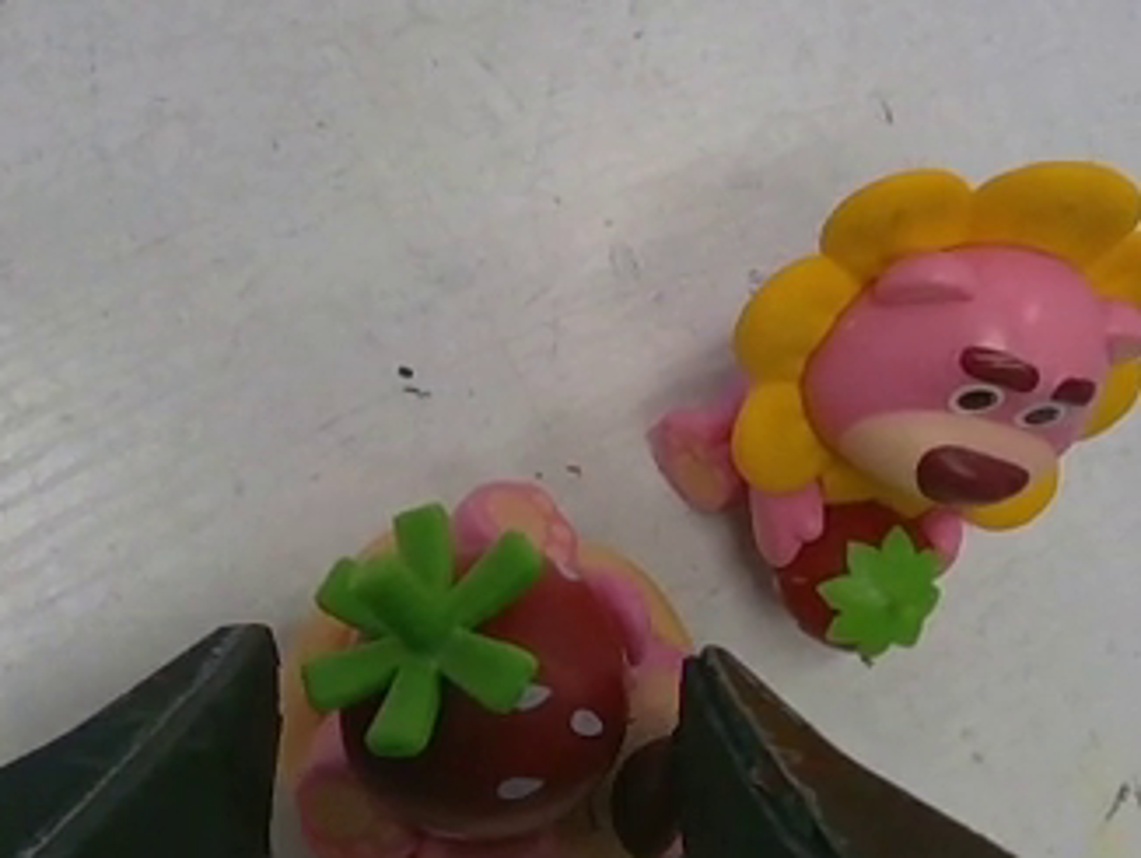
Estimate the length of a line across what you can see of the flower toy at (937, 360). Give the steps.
Real size ≈ 6.3 cm
Endpoints: (758, 548), (1119, 171)
Size in the image = √((1119 − 758)² + (548 − 171)²) = 522 px
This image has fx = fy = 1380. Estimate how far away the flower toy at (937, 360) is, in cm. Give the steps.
Distance = focal length × real size / size in the image = 1380 × 6.3 / 522 = 16.7 cm
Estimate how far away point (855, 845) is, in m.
0.089
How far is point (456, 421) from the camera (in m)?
0.189
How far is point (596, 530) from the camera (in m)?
0.194
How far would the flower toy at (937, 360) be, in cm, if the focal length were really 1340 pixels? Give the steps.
Distance = focal length × real size / size in the image = 1340 × 6.3 / 522 = 16.2 cm
